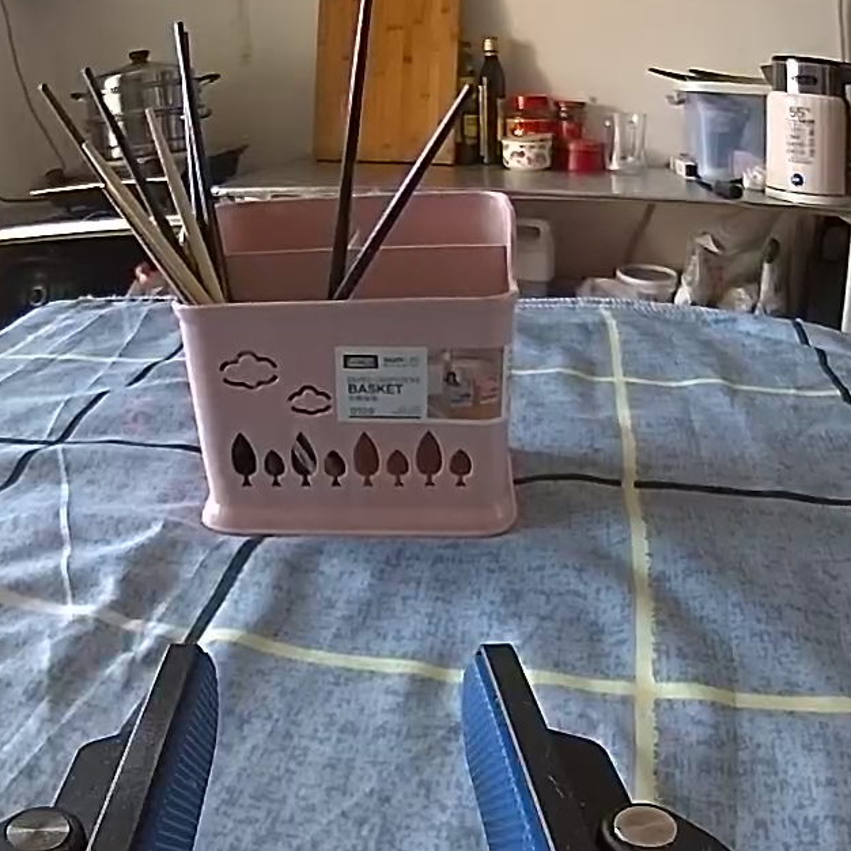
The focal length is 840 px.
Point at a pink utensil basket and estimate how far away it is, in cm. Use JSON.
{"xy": [356, 415], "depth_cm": 36.3}
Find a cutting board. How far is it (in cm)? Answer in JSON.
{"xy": [409, 83], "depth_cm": 159.2}
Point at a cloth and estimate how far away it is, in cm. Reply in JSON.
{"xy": [757, 575], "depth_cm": 31.4}
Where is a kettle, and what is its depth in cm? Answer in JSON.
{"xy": [810, 114], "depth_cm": 106.4}
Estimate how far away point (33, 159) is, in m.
1.81
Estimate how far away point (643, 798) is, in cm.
22.2
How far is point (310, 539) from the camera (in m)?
0.38
